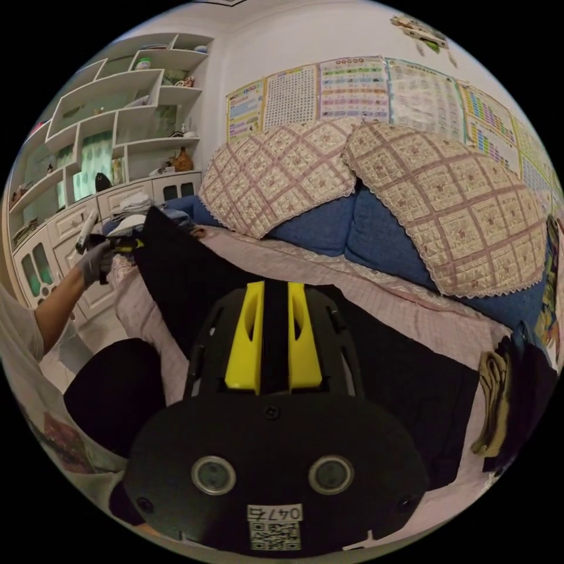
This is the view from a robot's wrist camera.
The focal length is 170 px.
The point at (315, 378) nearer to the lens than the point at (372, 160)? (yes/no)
Yes.
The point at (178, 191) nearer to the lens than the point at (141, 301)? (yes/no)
No.
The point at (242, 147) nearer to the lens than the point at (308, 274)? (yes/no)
No.
